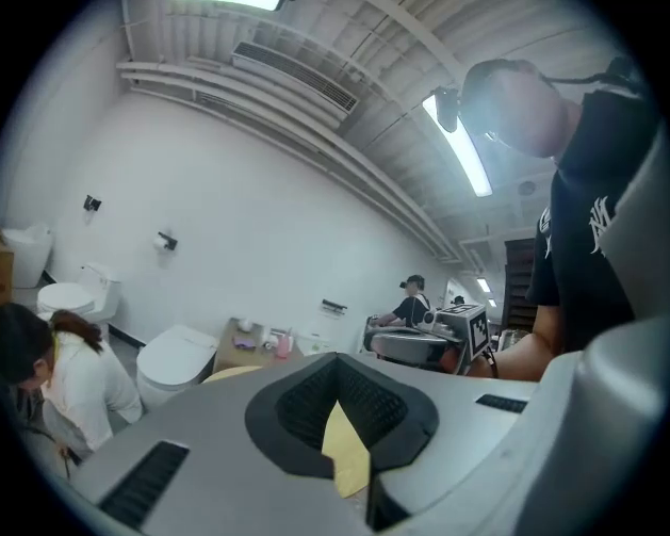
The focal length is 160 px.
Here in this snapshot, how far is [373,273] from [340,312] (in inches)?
26.98

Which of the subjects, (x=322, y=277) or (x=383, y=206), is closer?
(x=322, y=277)

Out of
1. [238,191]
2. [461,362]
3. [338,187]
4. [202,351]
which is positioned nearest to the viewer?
[461,362]

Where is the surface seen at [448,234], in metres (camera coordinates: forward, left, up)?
(2.471, -2.016, 0.593)

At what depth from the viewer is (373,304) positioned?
2077 millimetres

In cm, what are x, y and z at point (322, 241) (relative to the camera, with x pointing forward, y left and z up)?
(172.9, 13.9, 29.0)

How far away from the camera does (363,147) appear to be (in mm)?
1635

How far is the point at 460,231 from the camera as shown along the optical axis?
7.817 feet

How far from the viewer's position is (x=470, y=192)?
4.593 feet

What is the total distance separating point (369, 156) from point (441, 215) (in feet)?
4.897

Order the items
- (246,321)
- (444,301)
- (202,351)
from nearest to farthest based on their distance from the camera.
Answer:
(202,351)
(246,321)
(444,301)

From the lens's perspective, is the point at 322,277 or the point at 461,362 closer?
the point at 461,362

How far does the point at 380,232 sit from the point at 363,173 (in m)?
0.853

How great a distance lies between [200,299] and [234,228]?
2.288 ft

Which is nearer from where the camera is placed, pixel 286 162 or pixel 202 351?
pixel 202 351

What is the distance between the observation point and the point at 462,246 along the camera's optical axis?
232.9 centimetres

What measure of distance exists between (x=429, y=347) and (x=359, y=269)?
180.5 cm

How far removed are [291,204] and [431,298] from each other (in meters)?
2.994

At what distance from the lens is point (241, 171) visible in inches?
51.37

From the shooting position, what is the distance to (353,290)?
1916mm

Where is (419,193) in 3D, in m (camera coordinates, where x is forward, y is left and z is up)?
(2.013, -1.190, 1.064)

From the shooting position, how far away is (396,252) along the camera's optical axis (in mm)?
2327

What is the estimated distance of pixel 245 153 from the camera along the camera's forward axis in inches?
51.75
